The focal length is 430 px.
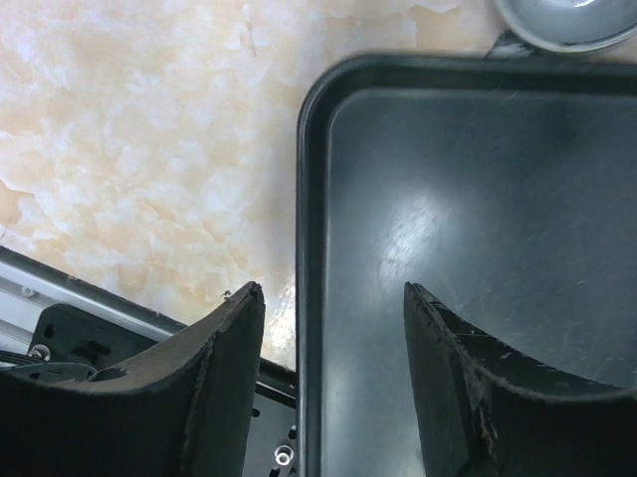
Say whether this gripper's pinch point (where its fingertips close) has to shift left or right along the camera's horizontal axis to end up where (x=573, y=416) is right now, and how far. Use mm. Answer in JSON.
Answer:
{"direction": "right", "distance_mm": 22}

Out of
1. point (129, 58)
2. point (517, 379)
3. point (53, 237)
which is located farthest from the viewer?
point (53, 237)

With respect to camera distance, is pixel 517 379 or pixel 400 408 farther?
pixel 400 408

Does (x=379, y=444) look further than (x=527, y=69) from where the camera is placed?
Yes

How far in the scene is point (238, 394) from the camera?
0.105 meters

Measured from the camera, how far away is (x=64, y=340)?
0.994 ft

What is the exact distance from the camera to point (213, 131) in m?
0.274

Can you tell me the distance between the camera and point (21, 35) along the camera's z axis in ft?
0.883

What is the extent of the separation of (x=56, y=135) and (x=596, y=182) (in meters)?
0.345

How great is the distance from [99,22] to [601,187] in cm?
33.0

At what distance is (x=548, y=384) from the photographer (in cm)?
6.7

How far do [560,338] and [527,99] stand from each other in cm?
16.0

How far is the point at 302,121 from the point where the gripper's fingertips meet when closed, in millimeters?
143

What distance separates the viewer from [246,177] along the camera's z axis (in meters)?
0.278

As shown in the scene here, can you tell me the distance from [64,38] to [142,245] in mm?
137

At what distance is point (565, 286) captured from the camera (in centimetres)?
27.9

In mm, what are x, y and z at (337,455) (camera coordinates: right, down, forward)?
(14, 155, 306)

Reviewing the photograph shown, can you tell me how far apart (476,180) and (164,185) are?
20.0 centimetres

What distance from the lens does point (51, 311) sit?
0.953 feet

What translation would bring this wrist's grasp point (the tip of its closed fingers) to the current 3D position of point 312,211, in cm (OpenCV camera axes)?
(-0.9, -3.7, 12.4)

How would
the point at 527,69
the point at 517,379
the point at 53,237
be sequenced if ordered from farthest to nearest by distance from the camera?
the point at 53,237 → the point at 527,69 → the point at 517,379

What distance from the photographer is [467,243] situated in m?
0.278

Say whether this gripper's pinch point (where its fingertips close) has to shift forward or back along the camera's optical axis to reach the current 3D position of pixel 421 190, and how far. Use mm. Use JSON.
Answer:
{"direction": "forward", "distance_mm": 125}

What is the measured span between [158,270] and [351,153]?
0.150m

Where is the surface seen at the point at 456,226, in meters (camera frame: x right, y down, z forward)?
(0.090, -0.008, 0.277)

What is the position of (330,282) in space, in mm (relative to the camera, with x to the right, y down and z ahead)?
(9, 29, 287)

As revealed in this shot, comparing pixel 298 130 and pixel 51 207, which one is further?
pixel 51 207
